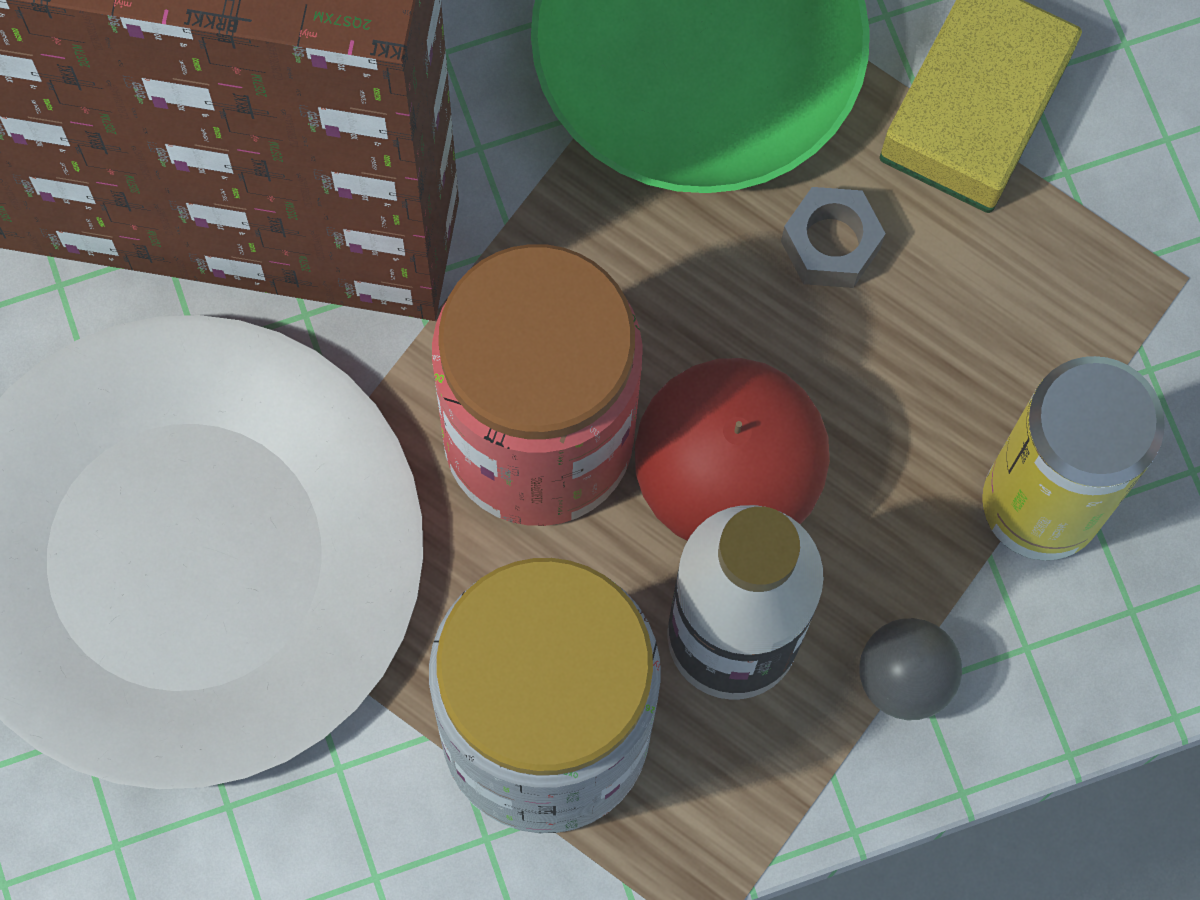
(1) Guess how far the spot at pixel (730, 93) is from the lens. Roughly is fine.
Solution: 4 ft
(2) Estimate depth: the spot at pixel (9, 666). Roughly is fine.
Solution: 4 ft
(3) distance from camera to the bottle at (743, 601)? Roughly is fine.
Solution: 4 ft
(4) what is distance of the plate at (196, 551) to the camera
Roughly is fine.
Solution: 4 ft
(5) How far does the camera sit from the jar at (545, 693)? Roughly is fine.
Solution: 3 ft
